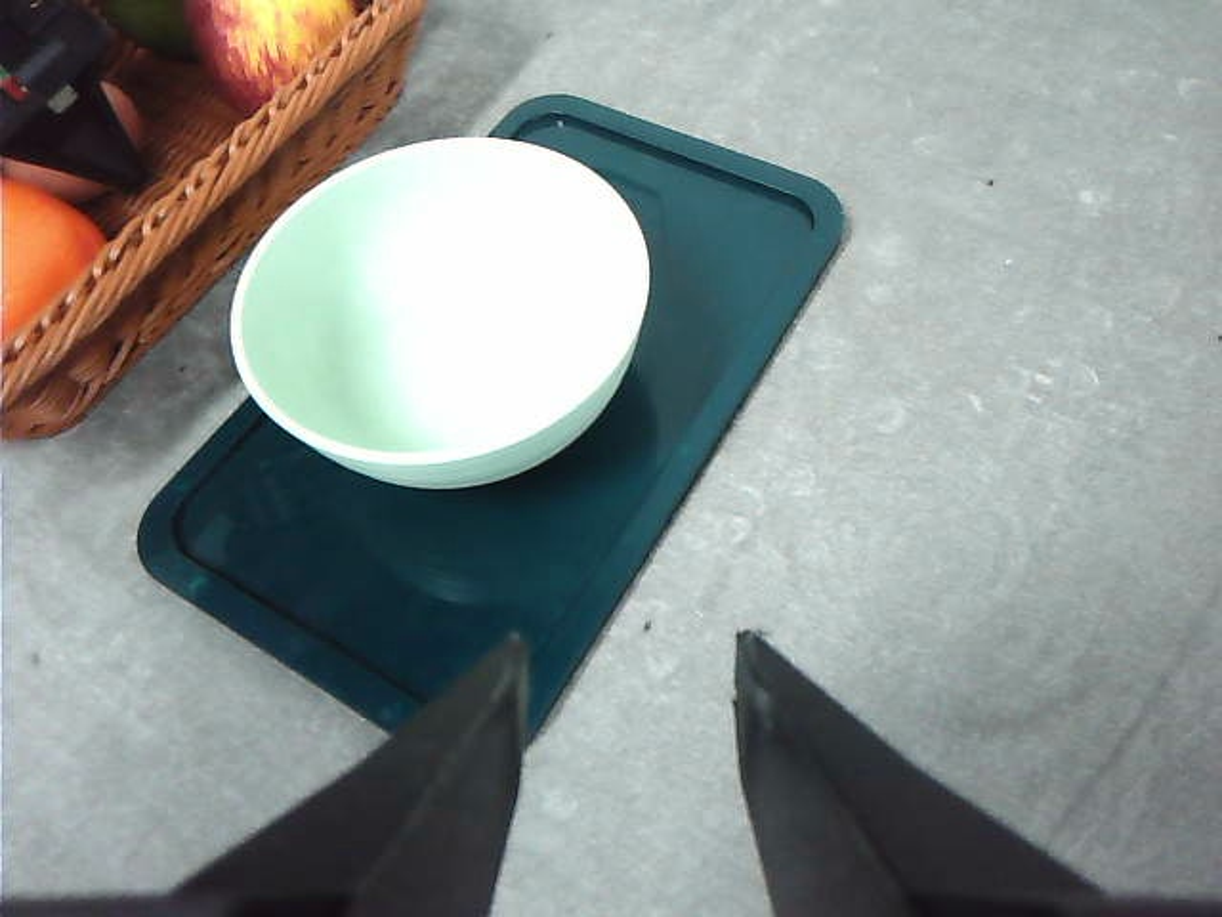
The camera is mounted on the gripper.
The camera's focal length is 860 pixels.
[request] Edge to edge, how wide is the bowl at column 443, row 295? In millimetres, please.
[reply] 129 mm
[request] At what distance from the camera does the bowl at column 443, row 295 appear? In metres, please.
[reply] 0.326 m
